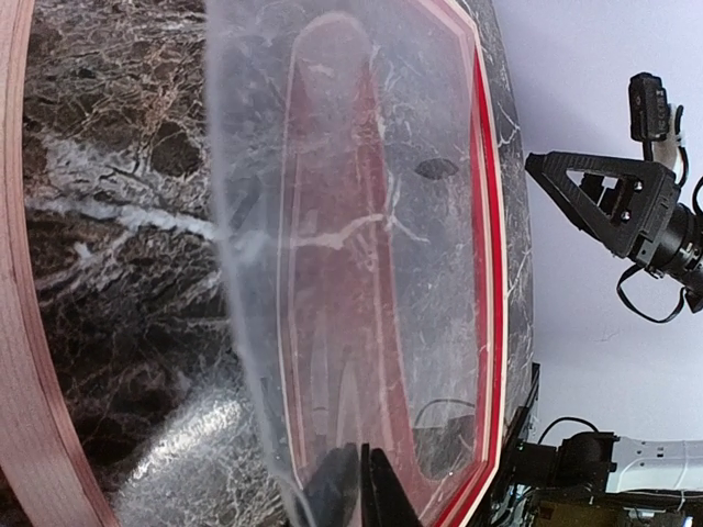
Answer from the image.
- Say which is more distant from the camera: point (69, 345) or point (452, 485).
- point (452, 485)
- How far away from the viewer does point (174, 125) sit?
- 9.8cm
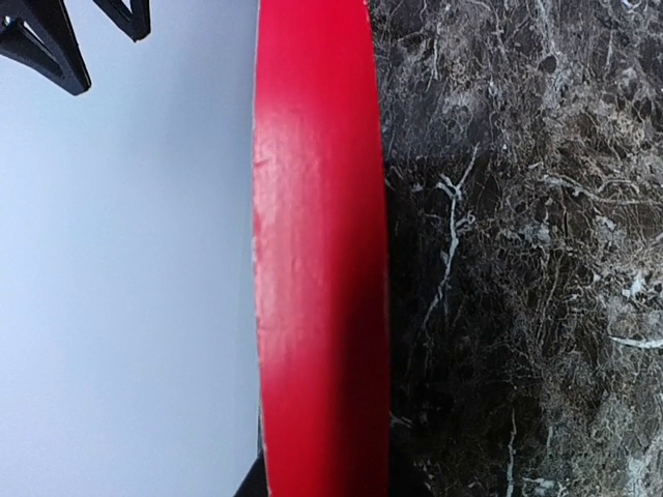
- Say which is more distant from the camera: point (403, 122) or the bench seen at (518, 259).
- point (403, 122)
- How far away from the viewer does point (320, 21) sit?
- 6.8cm
